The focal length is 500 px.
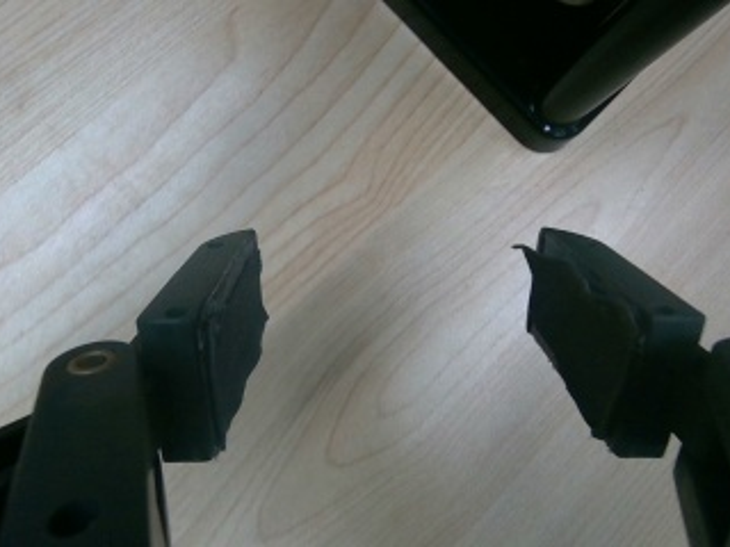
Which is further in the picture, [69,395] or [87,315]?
[87,315]

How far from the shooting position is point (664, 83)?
0.182 metres

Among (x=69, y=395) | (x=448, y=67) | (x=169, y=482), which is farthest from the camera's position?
(x=448, y=67)

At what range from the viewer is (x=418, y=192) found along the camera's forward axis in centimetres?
16.6

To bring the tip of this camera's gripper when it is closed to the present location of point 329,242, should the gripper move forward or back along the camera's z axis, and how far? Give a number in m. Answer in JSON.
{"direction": "forward", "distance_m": 0.054}

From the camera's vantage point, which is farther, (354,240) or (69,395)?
(354,240)

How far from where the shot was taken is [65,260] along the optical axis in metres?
0.151

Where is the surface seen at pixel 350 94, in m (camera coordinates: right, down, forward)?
(-0.005, -0.060, 0.167)

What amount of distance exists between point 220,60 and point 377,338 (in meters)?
0.105

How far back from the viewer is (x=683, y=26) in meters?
0.110

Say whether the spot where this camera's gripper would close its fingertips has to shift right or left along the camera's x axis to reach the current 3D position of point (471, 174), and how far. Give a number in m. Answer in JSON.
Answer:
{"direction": "right", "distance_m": 0.032}

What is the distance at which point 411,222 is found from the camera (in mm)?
165

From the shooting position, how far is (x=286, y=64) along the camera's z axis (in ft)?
0.543

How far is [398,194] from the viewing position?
0.166m

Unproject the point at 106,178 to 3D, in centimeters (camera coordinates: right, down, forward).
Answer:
(-8.2, -3.0, 15.5)

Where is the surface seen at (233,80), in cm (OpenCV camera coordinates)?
(-4.3, -6.4, 16.3)

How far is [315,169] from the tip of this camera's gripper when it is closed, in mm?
66

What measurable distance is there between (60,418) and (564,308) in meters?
0.084

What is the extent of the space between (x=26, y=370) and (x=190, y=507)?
6.4 centimetres

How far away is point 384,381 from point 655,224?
112 mm

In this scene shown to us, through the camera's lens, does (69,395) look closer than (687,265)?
Yes

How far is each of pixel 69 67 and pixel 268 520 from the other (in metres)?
0.156

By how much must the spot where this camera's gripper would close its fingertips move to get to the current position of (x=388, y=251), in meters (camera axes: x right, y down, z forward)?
(0.004, -0.003, 0.056)

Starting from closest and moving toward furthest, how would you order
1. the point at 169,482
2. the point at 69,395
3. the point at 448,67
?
the point at 69,395 < the point at 169,482 < the point at 448,67

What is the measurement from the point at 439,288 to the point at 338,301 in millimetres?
33

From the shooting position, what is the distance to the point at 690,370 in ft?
0.245

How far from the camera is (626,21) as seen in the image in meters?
0.118
